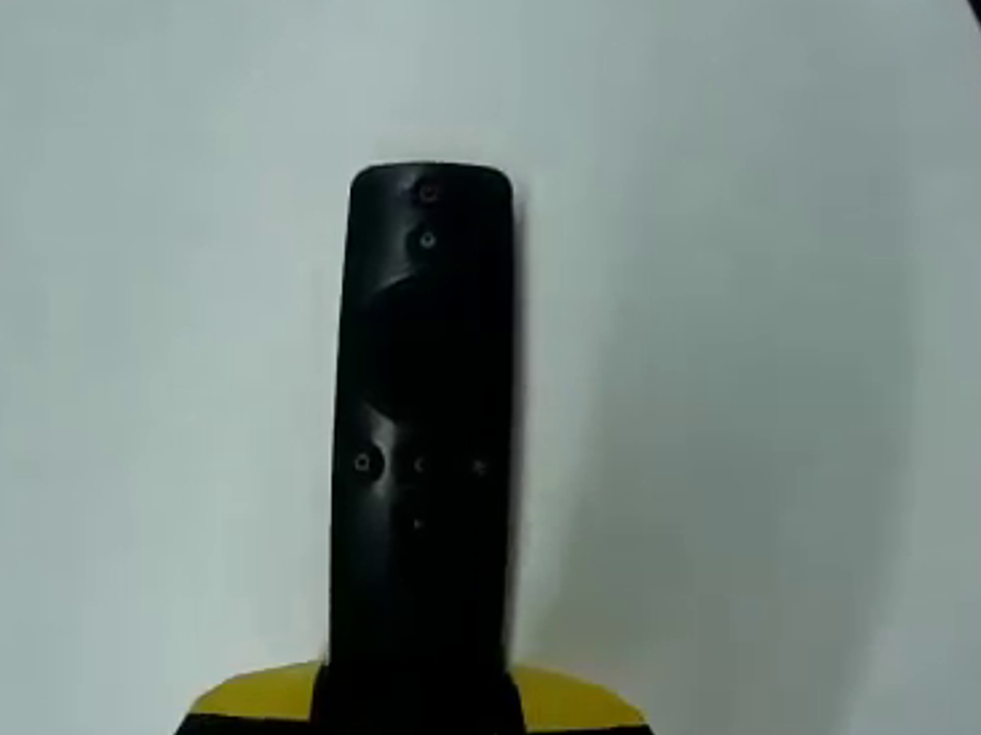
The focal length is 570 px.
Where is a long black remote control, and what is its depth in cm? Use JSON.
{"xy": [412, 696], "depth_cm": 10.1}
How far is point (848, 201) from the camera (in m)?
0.130
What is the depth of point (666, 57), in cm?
13.8
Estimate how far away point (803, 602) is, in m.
0.119
